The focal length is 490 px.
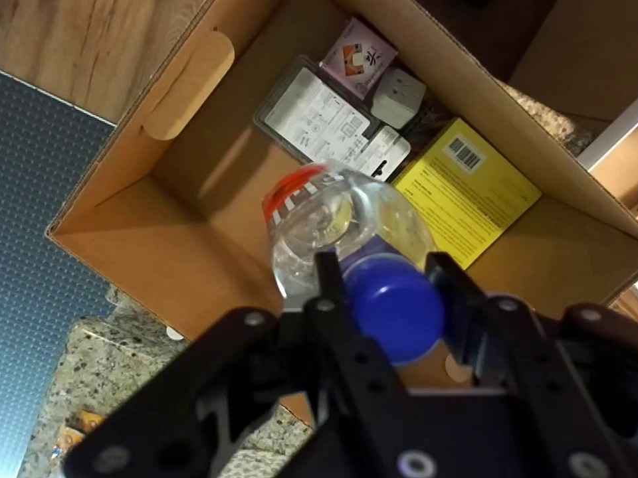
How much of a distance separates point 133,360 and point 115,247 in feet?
0.70

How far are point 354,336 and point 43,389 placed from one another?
1.98 meters

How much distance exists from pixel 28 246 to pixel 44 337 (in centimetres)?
33.7

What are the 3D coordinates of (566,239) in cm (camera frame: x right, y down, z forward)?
(24.8, 0.0, 50.1)

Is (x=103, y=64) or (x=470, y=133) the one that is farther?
(x=103, y=64)

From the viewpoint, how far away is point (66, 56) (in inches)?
54.27

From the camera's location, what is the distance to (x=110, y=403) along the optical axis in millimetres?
607

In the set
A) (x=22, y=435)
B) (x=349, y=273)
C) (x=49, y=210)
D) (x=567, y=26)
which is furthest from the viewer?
(x=22, y=435)

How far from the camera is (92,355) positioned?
0.59 m

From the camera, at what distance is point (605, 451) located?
7.3 cm

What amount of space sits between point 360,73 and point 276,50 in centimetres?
11.4

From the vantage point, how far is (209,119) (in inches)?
23.67

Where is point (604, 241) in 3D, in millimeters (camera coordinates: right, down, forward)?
(257, 3, 451)

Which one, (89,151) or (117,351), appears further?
(89,151)

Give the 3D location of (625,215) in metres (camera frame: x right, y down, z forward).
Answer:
(0.235, -0.018, 0.385)

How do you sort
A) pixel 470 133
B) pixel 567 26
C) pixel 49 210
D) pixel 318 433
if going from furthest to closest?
1. pixel 49 210
2. pixel 567 26
3. pixel 470 133
4. pixel 318 433

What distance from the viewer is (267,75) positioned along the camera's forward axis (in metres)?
0.58

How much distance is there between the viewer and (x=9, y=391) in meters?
1.73

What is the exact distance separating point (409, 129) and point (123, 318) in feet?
1.46

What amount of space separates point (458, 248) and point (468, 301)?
49.6 centimetres

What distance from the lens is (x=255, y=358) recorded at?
0.365ft

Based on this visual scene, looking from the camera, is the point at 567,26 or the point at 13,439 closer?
the point at 567,26

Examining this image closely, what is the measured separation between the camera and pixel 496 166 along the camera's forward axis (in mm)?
579
